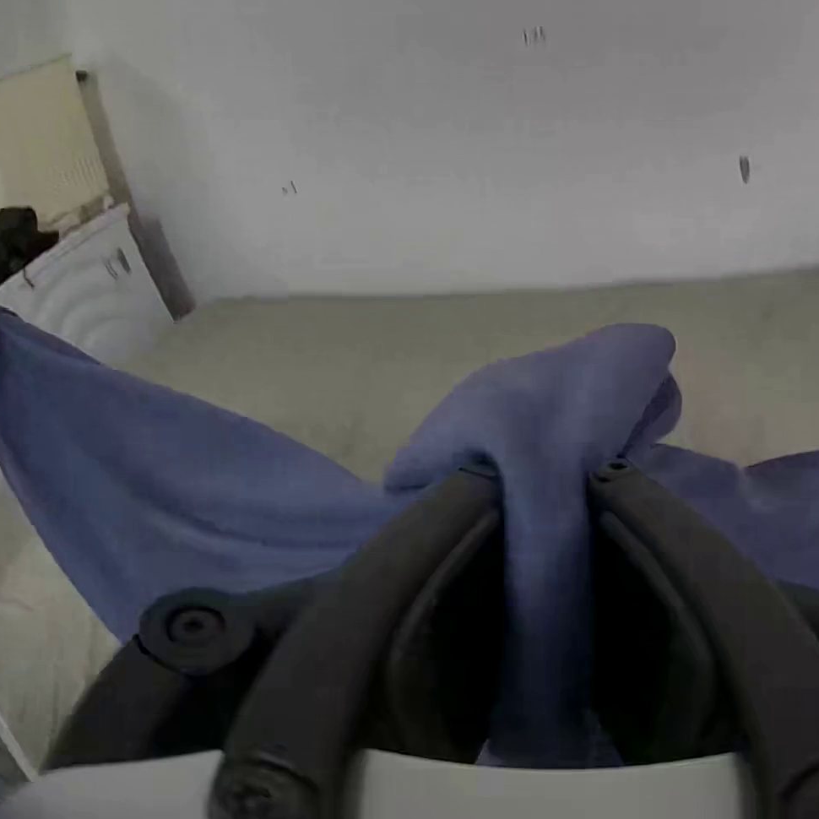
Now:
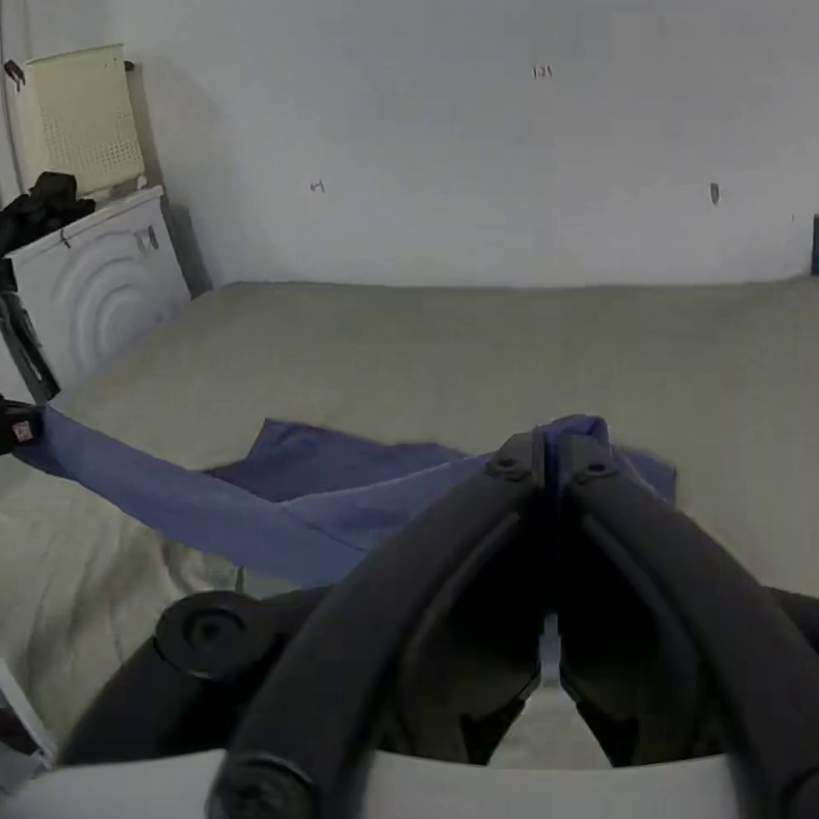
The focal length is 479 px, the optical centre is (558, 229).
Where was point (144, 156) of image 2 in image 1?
[107, 172]
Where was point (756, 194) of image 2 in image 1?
[791, 169]
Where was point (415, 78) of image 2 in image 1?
[387, 60]
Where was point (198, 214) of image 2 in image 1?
[172, 229]
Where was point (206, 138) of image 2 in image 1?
[169, 147]
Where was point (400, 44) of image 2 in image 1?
[366, 21]
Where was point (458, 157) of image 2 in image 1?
[444, 146]
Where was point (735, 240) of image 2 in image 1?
[769, 221]
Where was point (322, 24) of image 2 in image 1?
[277, 7]
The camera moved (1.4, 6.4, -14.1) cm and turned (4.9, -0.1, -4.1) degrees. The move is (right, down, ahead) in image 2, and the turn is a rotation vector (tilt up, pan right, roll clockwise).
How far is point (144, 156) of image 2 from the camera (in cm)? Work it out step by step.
Same point in image 1: (107, 172)
Lens distortion: too large to triangulate
Depth ~ 120.2 cm
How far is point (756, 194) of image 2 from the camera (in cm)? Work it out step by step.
Same point in image 1: (791, 169)
Lens distortion: too large to triangulate
Depth ~ 95.7 cm
